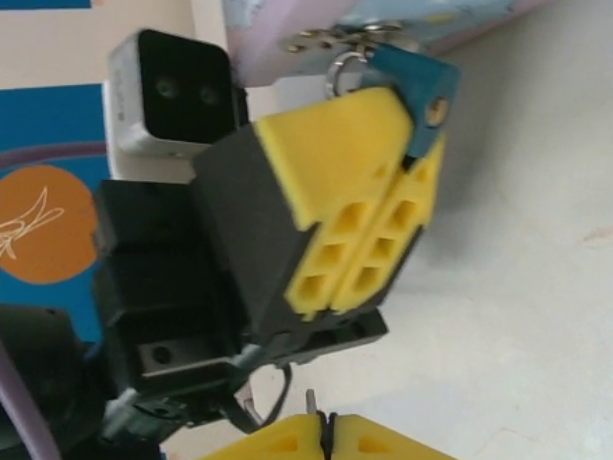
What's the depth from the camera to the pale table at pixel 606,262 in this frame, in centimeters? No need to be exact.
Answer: About 15 centimeters.
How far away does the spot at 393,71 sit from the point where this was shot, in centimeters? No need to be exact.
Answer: The spot at 393,71 sits about 14 centimeters away.
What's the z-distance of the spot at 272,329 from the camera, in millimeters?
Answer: Close to 154 millimeters.
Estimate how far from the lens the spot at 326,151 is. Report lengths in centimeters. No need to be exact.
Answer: Roughly 14 centimeters from the viewpoint.
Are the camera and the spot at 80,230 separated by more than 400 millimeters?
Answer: yes
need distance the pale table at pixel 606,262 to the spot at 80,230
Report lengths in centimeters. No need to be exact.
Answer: It's about 74 centimeters.
